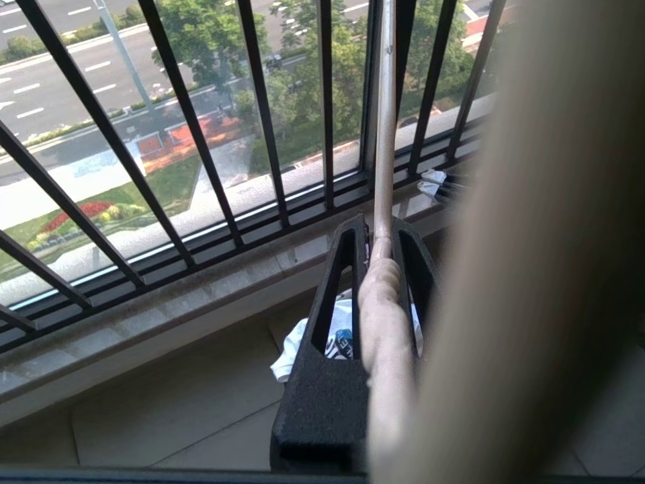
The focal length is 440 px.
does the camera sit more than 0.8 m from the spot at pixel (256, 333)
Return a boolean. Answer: True
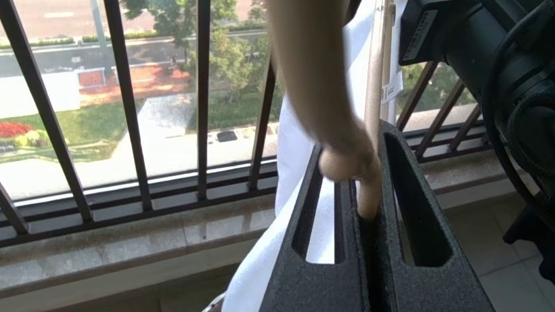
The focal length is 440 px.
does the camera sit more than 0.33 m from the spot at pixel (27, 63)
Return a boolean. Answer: True
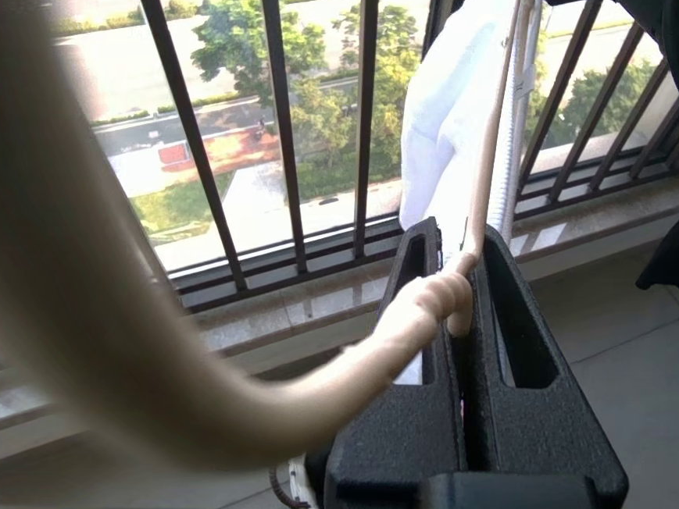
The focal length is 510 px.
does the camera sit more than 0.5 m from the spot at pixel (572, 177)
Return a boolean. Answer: True
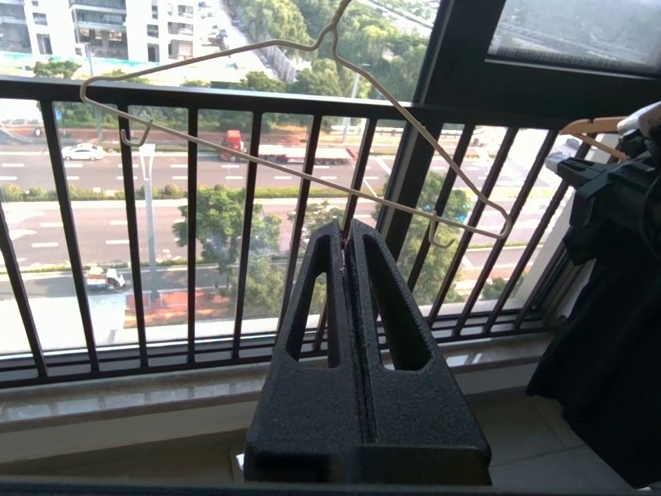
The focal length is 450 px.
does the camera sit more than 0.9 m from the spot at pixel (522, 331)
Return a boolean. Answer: True
